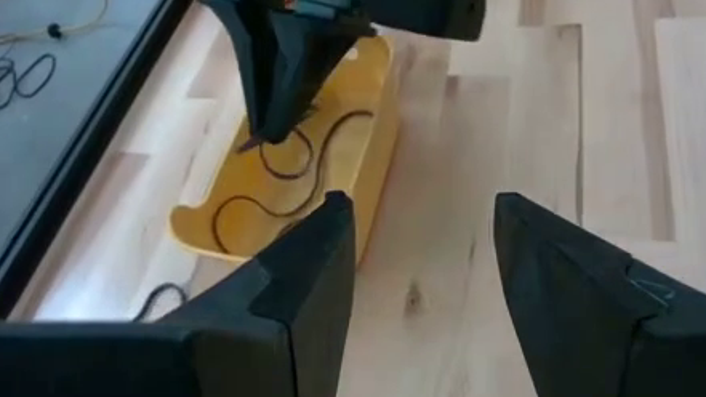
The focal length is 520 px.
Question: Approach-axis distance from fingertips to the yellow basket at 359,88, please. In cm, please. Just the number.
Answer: 24.8

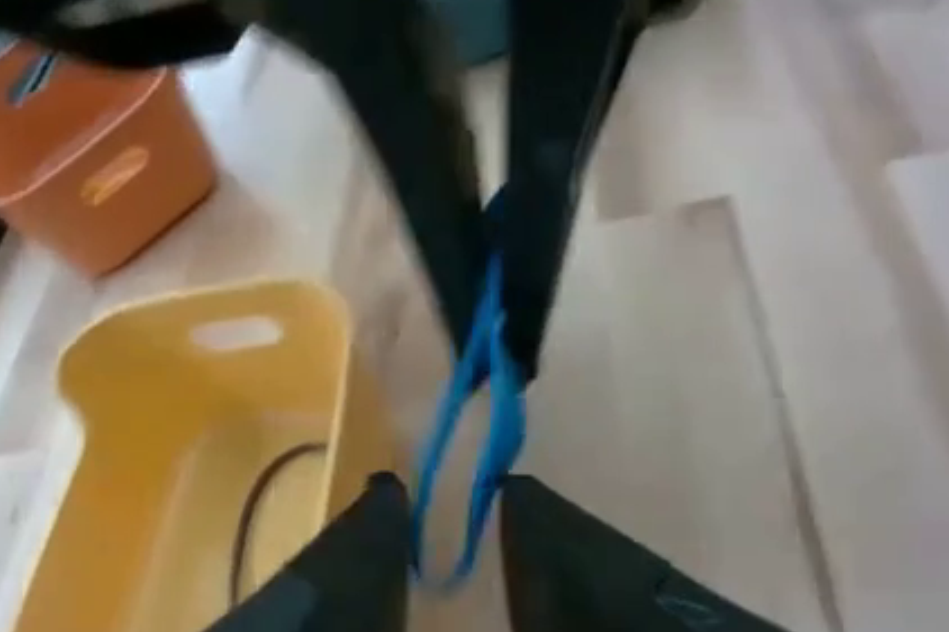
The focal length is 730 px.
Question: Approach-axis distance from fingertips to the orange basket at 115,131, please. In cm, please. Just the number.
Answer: 21.6

